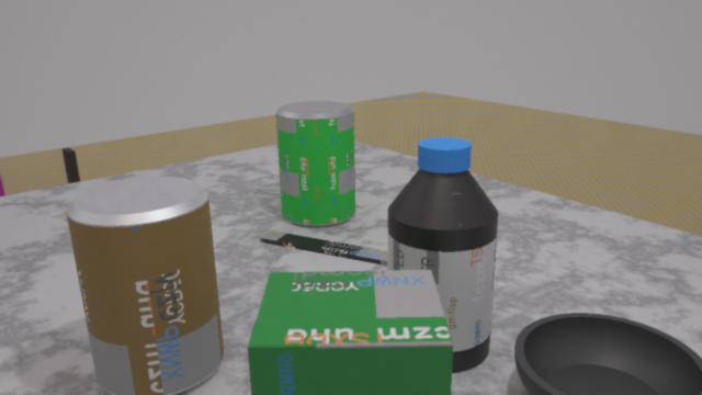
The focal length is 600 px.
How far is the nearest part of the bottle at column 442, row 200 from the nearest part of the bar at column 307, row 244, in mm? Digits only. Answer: 70
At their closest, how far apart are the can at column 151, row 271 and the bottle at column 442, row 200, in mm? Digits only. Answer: 101
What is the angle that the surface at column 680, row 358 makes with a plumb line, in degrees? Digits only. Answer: 9
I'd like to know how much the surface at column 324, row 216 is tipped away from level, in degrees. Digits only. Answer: 90
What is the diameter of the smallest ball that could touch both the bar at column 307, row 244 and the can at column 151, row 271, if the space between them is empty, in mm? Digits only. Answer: 147
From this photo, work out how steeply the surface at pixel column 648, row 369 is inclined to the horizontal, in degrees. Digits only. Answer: 46
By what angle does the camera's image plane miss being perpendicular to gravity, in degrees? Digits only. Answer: 71
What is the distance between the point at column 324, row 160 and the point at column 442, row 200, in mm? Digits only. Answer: 236
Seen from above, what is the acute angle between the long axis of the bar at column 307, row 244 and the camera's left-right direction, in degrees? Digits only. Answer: 26
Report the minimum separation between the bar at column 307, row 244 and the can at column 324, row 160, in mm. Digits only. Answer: 24
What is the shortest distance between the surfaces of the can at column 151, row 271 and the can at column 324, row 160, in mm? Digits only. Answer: 193
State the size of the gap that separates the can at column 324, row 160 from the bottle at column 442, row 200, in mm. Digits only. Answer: 182
